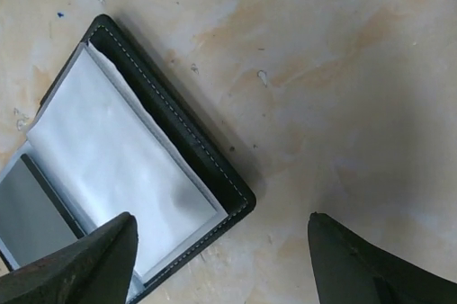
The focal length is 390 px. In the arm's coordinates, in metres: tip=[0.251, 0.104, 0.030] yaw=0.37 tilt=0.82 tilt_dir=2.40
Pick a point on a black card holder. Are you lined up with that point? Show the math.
Black card holder: at (166, 109)
Spot straight below the gripper: (234, 213)
Error right in the picture ≈ -0.029 m
Error up in the picture ≈ 0.042 m
Picture right, in the arm's axes = (cos(yaw), sin(yaw)) = (cos(0.37), sin(0.37)) = (0.932, 0.362)
Picture up, in the arm's axes = (-sin(yaw), cos(yaw)) = (-0.362, 0.932)
Move = error right * picture right + error up * picture up = -0.029 * (0.932, 0.362) + 0.042 * (-0.362, 0.932) = (-0.042, 0.029) m
Target = tip + move = (0.251, 0.104) + (-0.042, 0.029) = (0.209, 0.133) m
Distance to move = sqrt((-0.042)^2 + 0.029^2) = 0.051 m
Lined up (within 0.02 m)? 0.051 >= 0.02, so no
